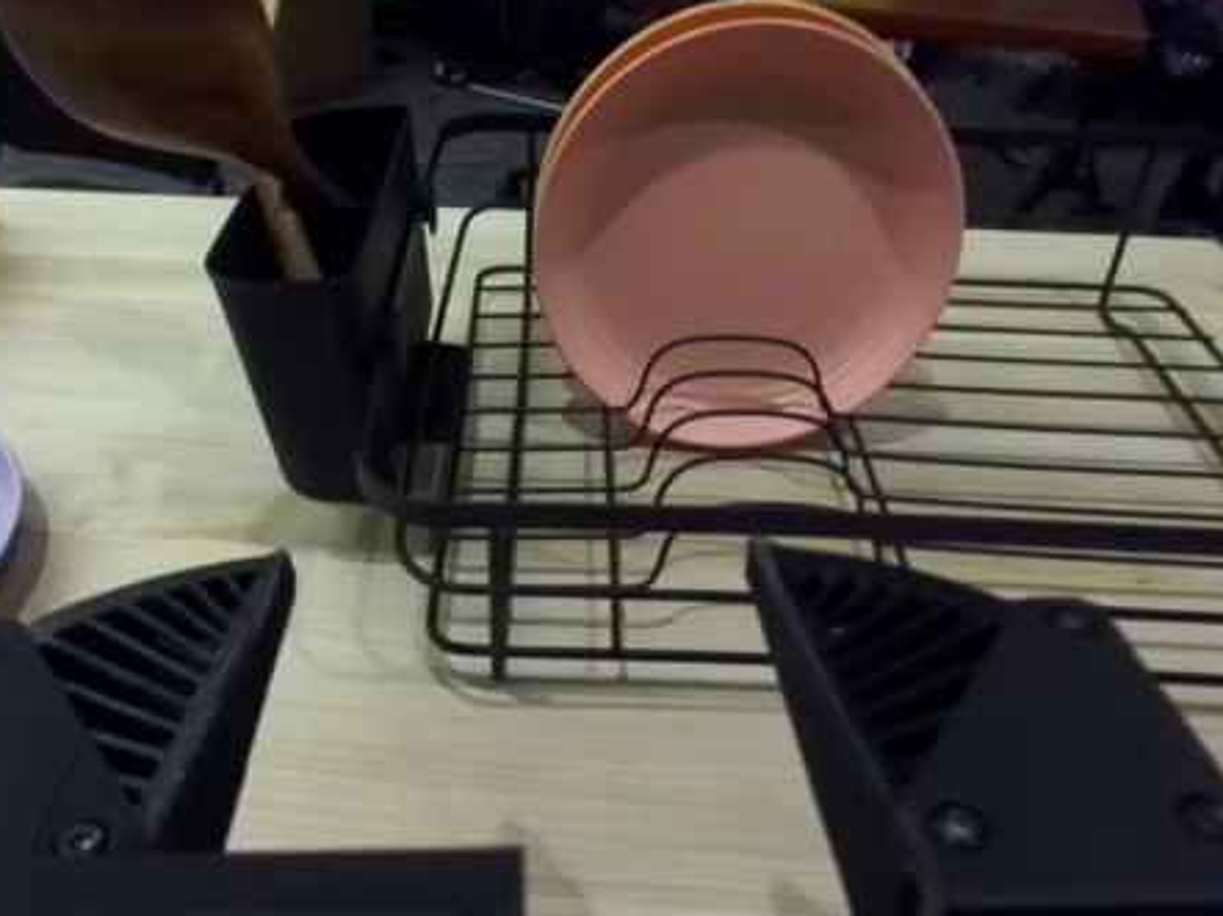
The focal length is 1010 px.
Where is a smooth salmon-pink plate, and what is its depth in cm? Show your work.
Location: (751, 195)
Edge pixels: (628, 415), (872, 49)
Size in pixels = √((872 − 628)² + (415 − 49)²) = 440 px
True size ≈ 17.1 cm
Distance = focal length × true size / size in pixels = 1010 × 17.1 / 440 = 39.3 cm
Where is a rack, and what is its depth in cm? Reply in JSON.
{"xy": [1077, 460], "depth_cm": 45.3}
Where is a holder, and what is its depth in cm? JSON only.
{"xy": [333, 330], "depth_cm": 32.6}
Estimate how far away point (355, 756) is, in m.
0.33
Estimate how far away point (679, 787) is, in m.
0.33
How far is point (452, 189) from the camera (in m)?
2.58
